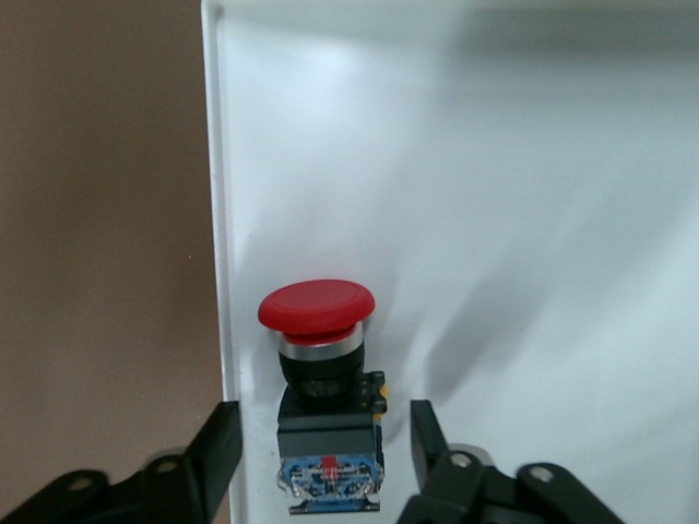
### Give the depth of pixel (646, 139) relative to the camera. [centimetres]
The depth is 18.3 cm.

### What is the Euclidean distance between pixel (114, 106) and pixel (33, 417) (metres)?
About 0.178 m, straight-line.

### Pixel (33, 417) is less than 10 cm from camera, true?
No.

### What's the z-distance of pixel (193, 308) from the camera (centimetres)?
I'd estimate 21.5 cm.

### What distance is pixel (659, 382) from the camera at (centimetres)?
Its depth is about 21.0 cm.

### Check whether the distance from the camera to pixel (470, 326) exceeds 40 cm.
No.

